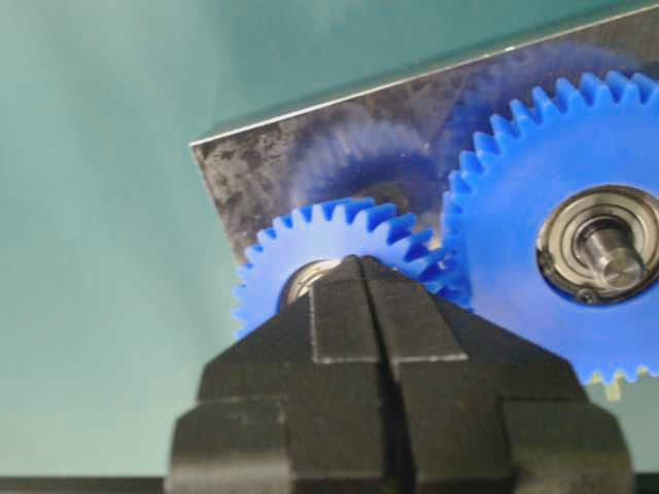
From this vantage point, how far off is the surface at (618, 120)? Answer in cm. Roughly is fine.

approx. 14 centimeters

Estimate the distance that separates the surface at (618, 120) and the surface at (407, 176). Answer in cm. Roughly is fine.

approx. 6 centimeters

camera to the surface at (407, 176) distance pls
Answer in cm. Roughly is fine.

approx. 18 centimeters

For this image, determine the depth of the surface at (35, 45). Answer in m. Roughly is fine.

approx. 0.20 meters

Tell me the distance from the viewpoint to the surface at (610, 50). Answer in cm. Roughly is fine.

approx. 16 centimeters

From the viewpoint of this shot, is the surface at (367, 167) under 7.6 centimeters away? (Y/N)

N

